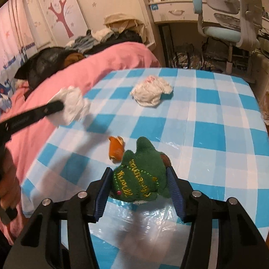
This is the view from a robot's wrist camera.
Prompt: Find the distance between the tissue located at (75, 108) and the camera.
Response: around 18.5 cm

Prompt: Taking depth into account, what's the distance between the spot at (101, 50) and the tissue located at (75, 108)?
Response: around 75.6 cm

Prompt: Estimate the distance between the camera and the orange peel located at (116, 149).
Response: around 19.7 cm

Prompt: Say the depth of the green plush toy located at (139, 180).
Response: around 10.4 cm

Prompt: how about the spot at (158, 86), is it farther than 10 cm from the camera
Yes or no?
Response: yes

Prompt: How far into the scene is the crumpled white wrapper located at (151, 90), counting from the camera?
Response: around 25.4 cm

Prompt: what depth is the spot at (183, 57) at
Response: around 107.4 cm

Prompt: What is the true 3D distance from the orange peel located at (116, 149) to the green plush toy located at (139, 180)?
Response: around 10.0 cm

